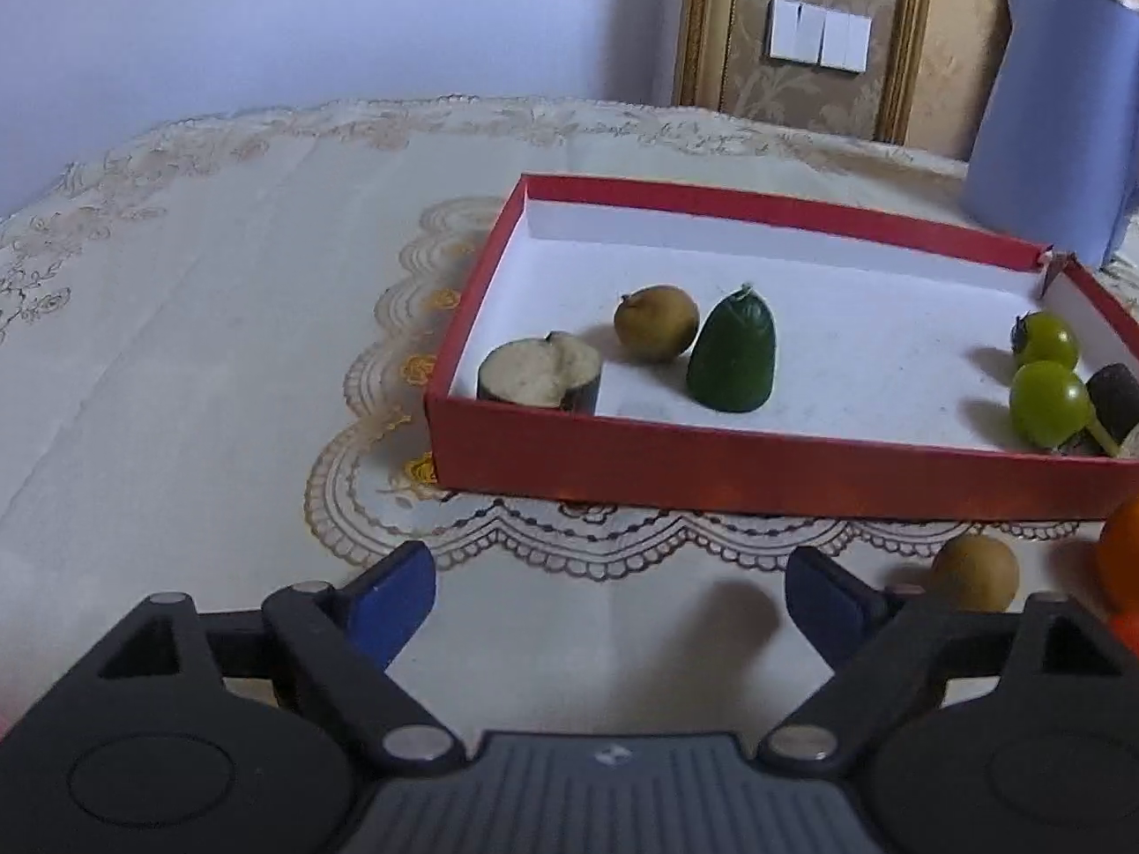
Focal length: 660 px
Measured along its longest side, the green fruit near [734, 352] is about 1.7 inches.
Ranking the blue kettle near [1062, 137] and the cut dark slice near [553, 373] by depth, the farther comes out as the blue kettle.
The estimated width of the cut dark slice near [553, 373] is 1.3 inches.
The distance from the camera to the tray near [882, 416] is 8.9 inches.
